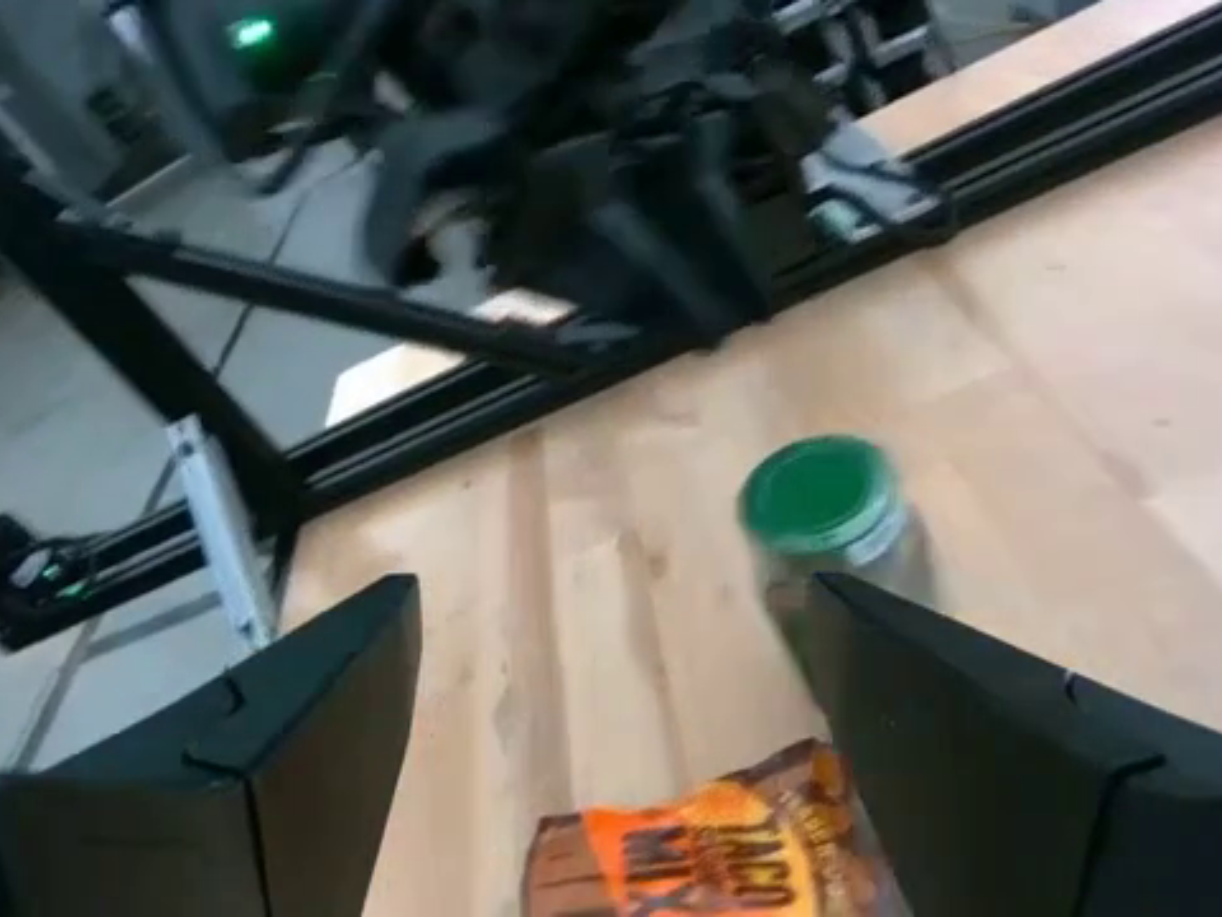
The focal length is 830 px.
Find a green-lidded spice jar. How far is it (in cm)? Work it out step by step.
Position in the image: (828, 518)
Opposite edges: (760, 565), (908, 504)
Size in pixels = √((908 - 760)² + (565 - 504)²) = 160 px
True size ≈ 4.3 cm
Distance from the camera = focal length × true size / size in pixels = 830 × 4.3 / 160 = 22.3 cm
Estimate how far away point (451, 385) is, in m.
0.554
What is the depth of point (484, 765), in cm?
35.3
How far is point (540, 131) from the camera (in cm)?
26.2
